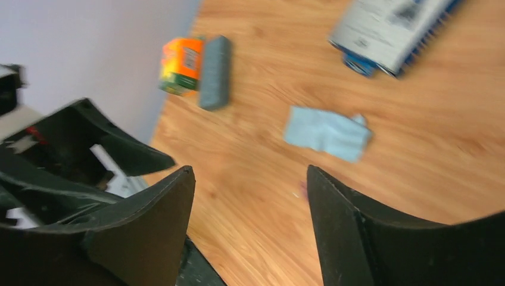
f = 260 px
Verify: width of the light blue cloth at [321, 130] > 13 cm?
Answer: No.
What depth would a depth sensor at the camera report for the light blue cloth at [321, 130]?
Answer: 37.5 cm.
